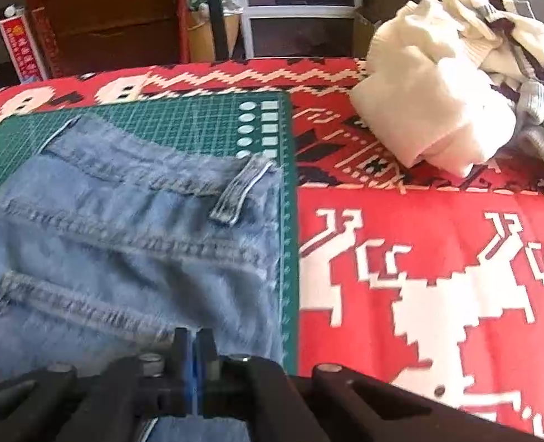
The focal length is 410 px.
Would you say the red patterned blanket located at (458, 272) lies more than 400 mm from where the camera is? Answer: Nope
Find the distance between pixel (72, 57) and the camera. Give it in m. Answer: Somewhere near 1.343 m.
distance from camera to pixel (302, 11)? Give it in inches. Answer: Looks like 55.4 in.
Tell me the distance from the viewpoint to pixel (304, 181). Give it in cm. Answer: Estimated at 27.8 cm.
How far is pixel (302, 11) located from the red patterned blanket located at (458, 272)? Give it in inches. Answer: Somewhere around 56.5 in.
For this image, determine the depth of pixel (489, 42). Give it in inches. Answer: Its depth is about 11.7 in.
